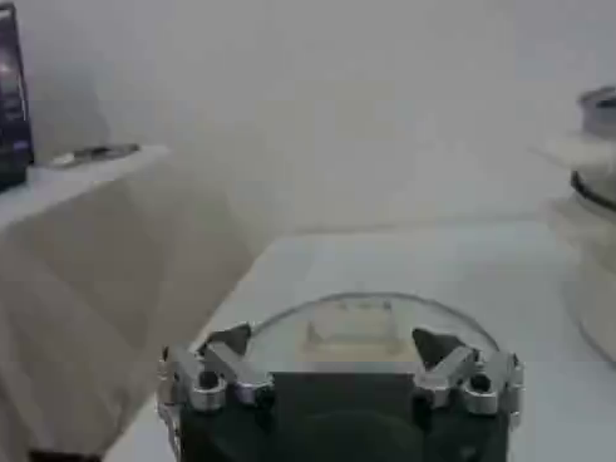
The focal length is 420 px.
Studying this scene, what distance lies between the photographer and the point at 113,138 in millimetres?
827

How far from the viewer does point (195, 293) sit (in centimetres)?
92.9

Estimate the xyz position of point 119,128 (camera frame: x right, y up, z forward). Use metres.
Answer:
(-0.370, 0.201, 0.815)

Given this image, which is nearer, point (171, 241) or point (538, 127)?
point (538, 127)

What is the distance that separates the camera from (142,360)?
1067 millimetres

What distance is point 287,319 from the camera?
1.681ft

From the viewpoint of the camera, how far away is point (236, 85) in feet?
2.368

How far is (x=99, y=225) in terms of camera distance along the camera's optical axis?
921mm

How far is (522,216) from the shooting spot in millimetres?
676

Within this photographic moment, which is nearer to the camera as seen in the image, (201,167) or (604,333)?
(604,333)

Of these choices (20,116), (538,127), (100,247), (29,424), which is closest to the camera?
(538,127)

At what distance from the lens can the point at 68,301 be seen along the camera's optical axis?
41.09 inches

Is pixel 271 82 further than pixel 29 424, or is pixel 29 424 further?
pixel 29 424

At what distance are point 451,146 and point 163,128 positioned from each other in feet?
1.720

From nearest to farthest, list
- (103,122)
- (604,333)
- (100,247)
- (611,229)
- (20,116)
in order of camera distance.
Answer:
(611,229) < (604,333) < (20,116) < (103,122) < (100,247)

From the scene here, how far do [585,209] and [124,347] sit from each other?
1055mm

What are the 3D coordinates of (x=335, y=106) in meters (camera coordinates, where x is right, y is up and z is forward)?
(0.046, 0.208, 0.689)

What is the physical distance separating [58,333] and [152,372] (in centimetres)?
27.7

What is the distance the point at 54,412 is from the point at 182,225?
0.849 metres

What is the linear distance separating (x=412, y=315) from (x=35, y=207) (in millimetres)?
426

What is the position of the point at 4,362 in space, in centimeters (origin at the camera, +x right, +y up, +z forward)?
(-87.2, -37.7, 118.7)

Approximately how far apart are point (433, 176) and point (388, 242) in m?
0.137

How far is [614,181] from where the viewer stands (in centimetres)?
30.7
